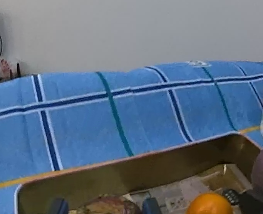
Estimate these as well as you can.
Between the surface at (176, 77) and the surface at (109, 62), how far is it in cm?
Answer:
roughly 106.6 cm
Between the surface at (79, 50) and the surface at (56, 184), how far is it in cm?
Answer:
roughly 128.9 cm
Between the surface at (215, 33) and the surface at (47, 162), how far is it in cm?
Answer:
roughly 110.4 cm
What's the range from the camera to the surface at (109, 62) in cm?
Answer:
roughly 133.8 cm
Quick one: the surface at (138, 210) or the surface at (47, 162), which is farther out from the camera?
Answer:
the surface at (47, 162)
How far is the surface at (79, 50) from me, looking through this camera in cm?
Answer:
roughly 135.5 cm
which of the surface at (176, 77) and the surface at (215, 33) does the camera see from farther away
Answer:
the surface at (215, 33)
